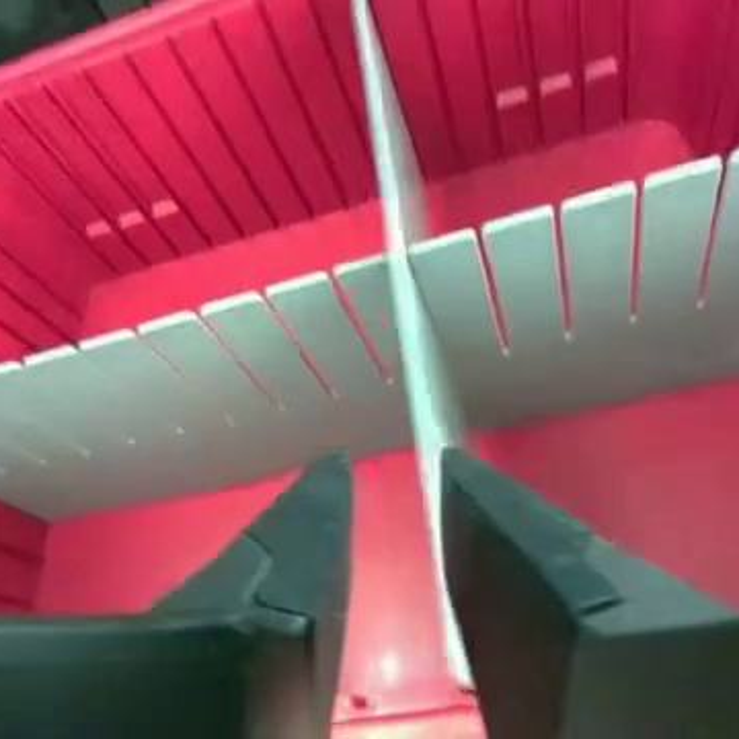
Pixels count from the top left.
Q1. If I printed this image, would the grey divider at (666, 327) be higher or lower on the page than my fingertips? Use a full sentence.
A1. The grey divider at (666, 327) is higher in the image.

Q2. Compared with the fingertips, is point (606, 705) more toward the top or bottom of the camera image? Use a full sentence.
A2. Point (606, 705) is closer to the bottom edge than the fingertips.

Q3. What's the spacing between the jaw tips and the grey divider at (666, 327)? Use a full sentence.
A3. Right now, the grey divider at (666, 327) is 28.0 cm from the gripper tips.

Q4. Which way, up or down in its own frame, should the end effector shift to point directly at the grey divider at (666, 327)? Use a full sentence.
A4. In the gripper's frame, pointing straight at the grey divider at (666, 327) requires the gripper to move down.

